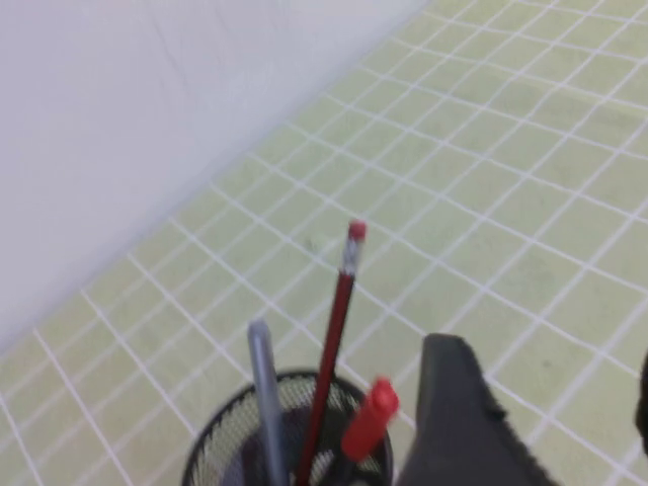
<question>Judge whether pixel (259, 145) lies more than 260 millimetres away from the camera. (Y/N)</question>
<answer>Y</answer>
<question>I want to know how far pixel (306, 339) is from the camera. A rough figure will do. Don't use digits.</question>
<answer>four hundred thirteen millimetres</answer>
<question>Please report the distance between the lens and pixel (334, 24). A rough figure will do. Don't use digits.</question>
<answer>five hundred ninety-four millimetres</answer>
